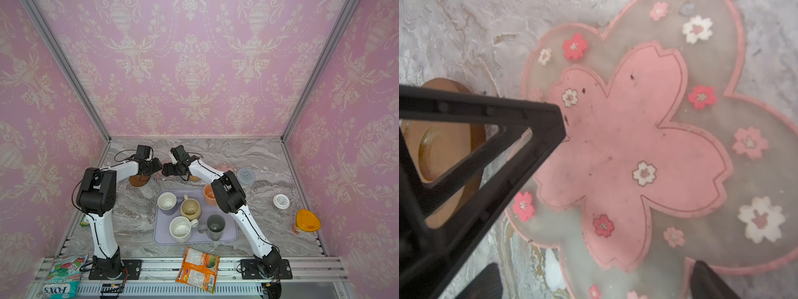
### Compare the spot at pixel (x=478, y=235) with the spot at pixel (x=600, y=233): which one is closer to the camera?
spot at pixel (x=478, y=235)

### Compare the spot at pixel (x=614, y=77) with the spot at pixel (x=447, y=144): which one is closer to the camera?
spot at pixel (x=614, y=77)

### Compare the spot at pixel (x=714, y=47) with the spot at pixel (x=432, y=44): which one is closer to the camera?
spot at pixel (x=714, y=47)

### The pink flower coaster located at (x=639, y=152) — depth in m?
0.11

